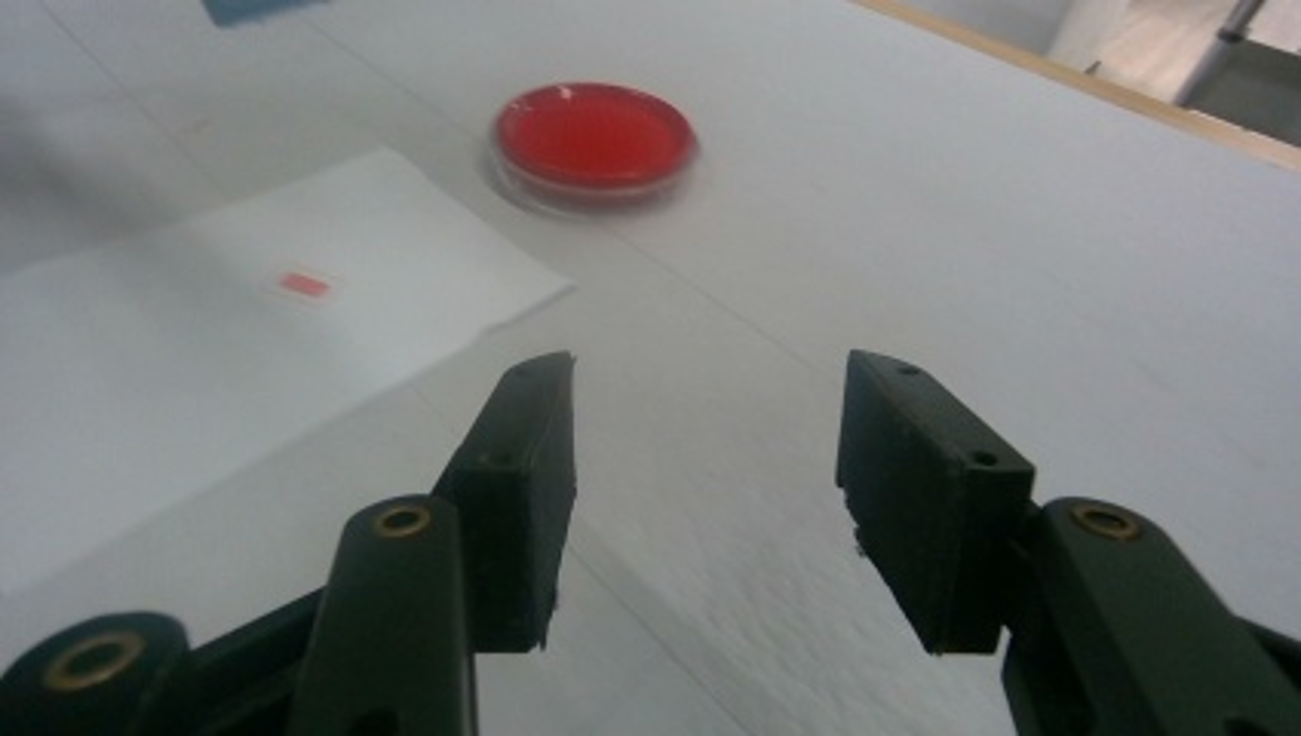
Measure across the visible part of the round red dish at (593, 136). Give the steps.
Actual size ~ 7.2 cm
Edges: (498, 138), (691, 138)
Size in pixels = 691 - 498 = 193 px
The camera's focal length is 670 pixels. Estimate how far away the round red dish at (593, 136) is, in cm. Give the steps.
Depth = focal length * actual size / size in pixels = 670 * 7.2 / 193 = 25.0 cm
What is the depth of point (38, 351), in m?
0.173
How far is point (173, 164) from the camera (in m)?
0.237
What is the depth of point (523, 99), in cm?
26.2
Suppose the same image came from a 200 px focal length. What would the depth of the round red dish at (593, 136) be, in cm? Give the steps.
Depth = focal length * actual size / size in pixels = 200 * 7.2 / 193 = 7.5 cm
